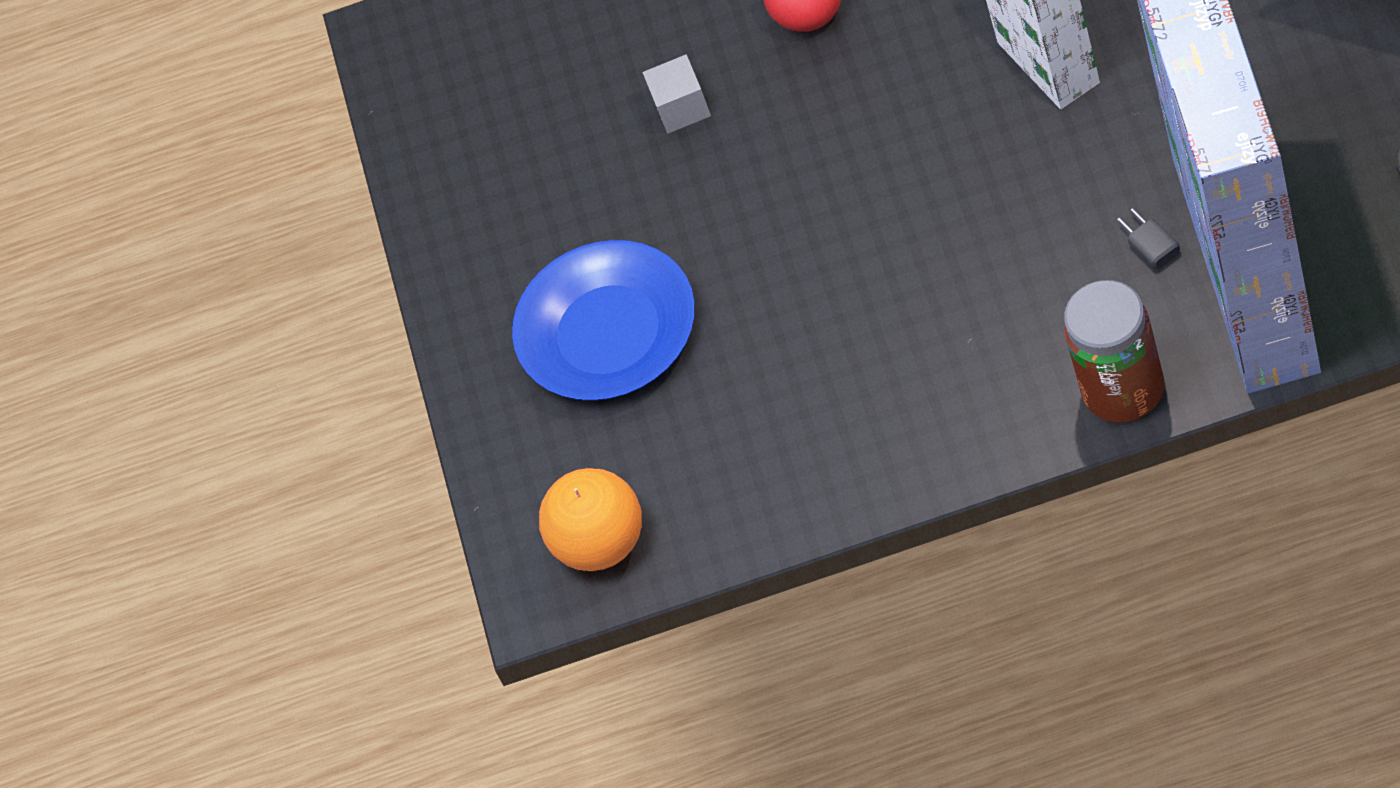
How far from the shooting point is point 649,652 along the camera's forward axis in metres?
4.180

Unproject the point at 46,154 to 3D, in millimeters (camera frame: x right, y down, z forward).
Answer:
(-705, -258, 4662)

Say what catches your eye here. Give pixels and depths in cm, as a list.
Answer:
- cube (676, 94): 342.1 cm
- jar (1113, 351): 313.5 cm

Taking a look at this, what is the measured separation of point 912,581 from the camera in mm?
4157

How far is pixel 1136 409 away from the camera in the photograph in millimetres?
3202

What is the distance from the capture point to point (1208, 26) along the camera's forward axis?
3.032m

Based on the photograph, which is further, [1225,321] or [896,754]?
[896,754]

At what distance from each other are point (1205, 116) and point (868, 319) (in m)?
0.415

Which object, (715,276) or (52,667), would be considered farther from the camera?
(52,667)

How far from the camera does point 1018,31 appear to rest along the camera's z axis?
334.7 centimetres

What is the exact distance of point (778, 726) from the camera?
4107 millimetres

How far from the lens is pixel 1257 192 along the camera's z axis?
117.92 inches

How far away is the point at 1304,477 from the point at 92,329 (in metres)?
1.287

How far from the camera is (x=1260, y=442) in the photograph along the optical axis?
415.2 cm

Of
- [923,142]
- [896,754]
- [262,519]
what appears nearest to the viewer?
[923,142]

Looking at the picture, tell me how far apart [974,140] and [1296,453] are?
2.866 feet

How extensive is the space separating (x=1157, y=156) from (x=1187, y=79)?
0.326 metres

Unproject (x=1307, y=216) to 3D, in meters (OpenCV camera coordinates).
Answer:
(0.461, -0.135, 3.279)
